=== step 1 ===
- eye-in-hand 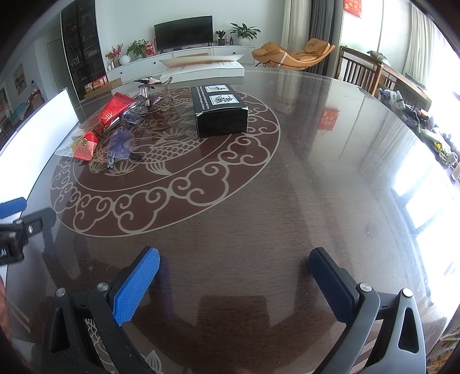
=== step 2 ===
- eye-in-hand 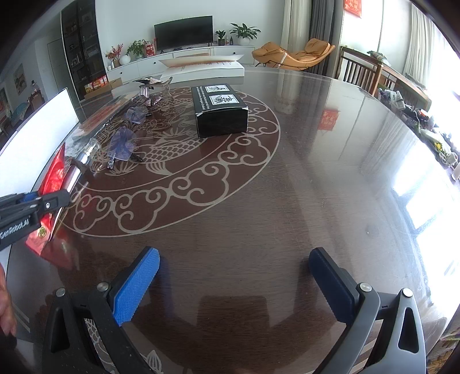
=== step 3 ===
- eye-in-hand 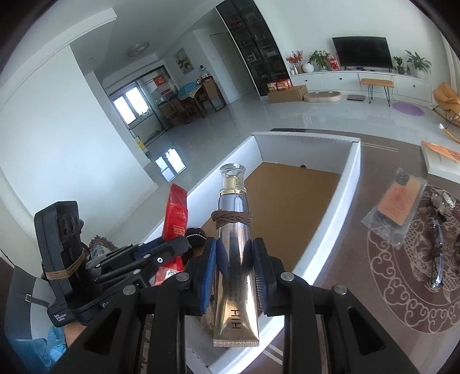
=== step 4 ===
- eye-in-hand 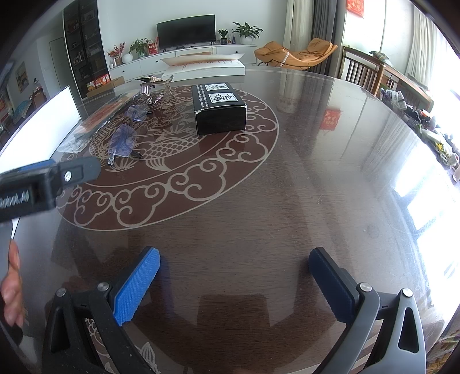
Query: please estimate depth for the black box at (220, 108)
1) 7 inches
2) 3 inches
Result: 1
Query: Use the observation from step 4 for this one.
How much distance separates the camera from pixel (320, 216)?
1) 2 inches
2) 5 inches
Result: 2
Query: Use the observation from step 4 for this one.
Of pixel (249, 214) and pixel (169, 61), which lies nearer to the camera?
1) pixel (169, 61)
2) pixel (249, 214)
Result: 2
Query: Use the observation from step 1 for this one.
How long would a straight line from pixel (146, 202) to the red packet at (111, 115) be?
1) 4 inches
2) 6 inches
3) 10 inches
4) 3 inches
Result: 2
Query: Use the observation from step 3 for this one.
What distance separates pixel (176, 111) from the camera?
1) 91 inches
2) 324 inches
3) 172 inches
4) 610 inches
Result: 3
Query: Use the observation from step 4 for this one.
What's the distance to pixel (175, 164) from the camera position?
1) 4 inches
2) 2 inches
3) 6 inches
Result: 3
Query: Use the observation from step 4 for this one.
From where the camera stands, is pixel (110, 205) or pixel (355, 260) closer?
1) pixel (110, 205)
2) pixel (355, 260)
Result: 2
